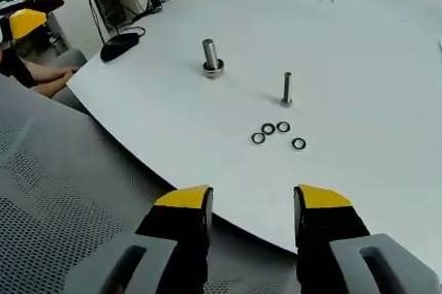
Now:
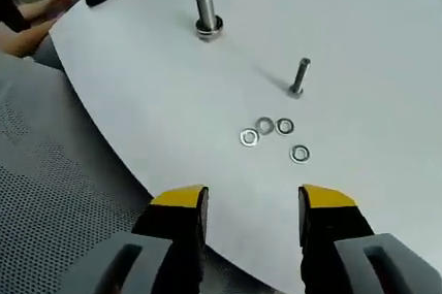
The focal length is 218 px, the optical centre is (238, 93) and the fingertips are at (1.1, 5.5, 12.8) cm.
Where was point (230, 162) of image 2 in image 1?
[244, 158]
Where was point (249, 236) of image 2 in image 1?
[268, 209]
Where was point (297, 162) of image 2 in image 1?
[297, 150]
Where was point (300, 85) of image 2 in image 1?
[288, 95]
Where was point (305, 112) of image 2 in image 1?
[297, 115]
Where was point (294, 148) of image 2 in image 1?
[293, 141]
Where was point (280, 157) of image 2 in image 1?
[283, 148]
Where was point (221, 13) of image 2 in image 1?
[221, 56]
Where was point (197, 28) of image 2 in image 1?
[204, 68]
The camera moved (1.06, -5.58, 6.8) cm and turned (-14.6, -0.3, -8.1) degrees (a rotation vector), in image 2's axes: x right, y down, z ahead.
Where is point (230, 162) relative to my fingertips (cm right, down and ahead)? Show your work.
Match in image 1: (244, 158)
Lens distortion: small
With the camera's turn undone = (244, 158) rotated by (14.6, 0.3, 8.1) degrees = (240, 101)
Parallax in y = 101 − 162 = -61 px
Pixels from centre = 101 − 93 = 8 px
Depth = (focal length × move down − pixels from centre × move ahead) / parallax = (218 × (-5.58) − 8 × 6.8) / (-61) = (-1216.44 − 54.4) / (-61) = -1270.84 / (-61) = 20.8 cm
Right of the camera ≈ -0.8 cm
Down from the camera ≈ 6.8 cm
Offset = (right, down, depth) − fingertips = (-0.8, 6.8, 20.8) − (1.1, 5.5, 12.8) = (-1.9, 1.3, 8.0) cm
Between the fingers? no
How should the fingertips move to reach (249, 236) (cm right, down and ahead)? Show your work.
Match in image 1: (268, 209)
Lens distortion: too large to triangulate
Estimated depth ≈ 17.7 cm
Right of the camera ≈ 1.0 cm
Down from the camera ≈ 13.8 cm
Offset = (right, down, depth) − fingertips = (1.0, 13.8, 17.7) − (1.1, 5.5, 12.8) = (-0.1, 8.3, 4.9) cm
Between the fingers? no
